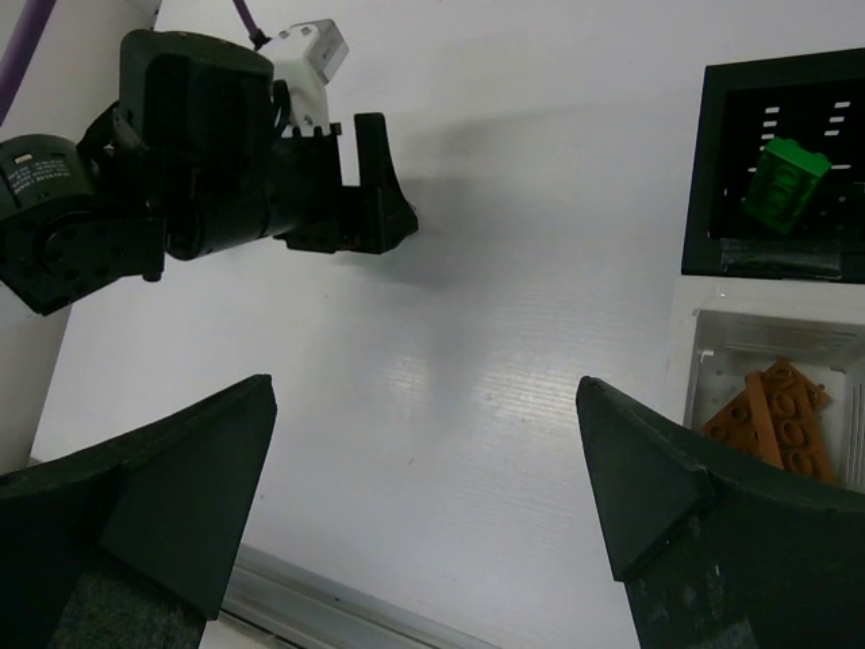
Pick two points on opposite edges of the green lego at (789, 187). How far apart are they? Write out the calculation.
Real size ≈ 3.1 cm
Endpoints: (757, 167), (809, 199)
Apparent size = √((809 - 757)² + (199 - 167)²) = 61 px
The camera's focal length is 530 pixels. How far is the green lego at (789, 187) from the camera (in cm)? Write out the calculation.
Distance = focal length × real size / apparent size = 530 × 3.1 / 61 = 26.9 cm
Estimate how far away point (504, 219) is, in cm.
43.9
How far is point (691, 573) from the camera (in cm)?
8.1
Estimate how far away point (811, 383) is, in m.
0.294
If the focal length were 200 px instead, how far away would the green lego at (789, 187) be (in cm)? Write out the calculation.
Distance = focal length × real size / apparent size = 200 × 3.1 / 61 = 10.2 cm
